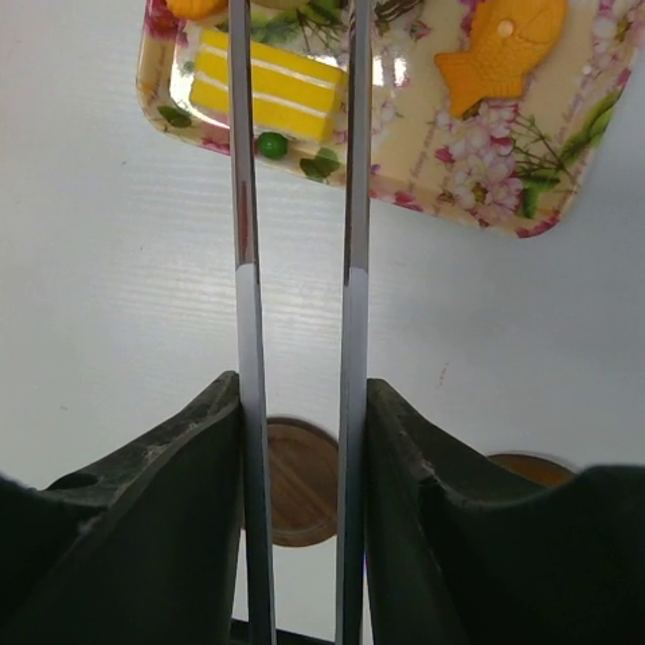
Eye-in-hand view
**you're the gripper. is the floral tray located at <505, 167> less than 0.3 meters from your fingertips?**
yes

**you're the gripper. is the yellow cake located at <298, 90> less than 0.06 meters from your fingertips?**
no

